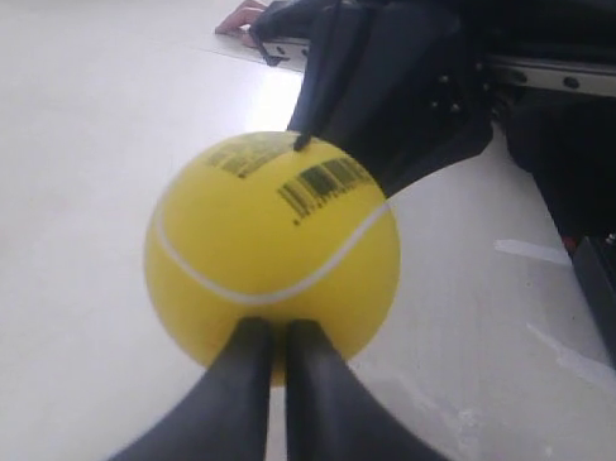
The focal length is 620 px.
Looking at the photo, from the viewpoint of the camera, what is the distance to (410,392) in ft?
1.07

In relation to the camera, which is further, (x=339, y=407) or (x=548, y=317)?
(x=548, y=317)

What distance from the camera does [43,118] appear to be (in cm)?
50.8

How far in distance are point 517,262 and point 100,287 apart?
0.950ft

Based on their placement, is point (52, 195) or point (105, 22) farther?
point (105, 22)

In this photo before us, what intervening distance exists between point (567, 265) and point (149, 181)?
31.2 cm

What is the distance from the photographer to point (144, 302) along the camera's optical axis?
346 mm

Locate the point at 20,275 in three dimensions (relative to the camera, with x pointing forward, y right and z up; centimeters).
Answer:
(34.5, -16.0, -2.5)

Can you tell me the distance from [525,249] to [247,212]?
0.39 metres

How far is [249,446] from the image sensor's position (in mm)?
77

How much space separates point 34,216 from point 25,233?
0.060 ft

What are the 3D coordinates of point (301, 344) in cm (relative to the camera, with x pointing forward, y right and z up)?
(10.4, -0.1, -1.9)

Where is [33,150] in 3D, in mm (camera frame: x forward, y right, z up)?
(462, -206, 60)

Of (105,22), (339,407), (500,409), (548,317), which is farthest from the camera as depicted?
(105,22)

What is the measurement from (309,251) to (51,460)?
7.43 inches

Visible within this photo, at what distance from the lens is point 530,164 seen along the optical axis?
602mm

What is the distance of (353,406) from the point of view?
0.278 ft

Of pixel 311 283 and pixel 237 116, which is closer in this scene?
pixel 311 283

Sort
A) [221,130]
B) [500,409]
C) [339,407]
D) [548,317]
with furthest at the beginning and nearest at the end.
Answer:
[221,130] → [548,317] → [500,409] → [339,407]

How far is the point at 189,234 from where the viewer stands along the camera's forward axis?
133mm

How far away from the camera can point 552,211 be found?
0.54 m

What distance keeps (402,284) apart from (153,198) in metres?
0.18

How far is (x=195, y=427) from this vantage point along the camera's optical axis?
7.7 centimetres
